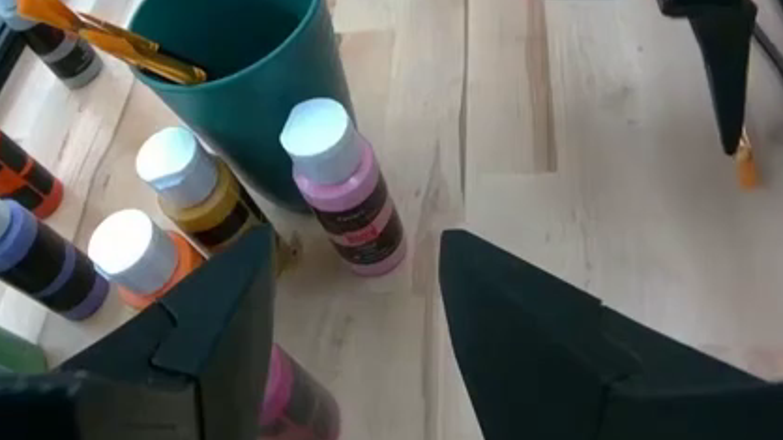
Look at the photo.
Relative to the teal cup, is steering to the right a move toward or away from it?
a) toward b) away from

b)

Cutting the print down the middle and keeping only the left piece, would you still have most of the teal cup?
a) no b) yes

b)

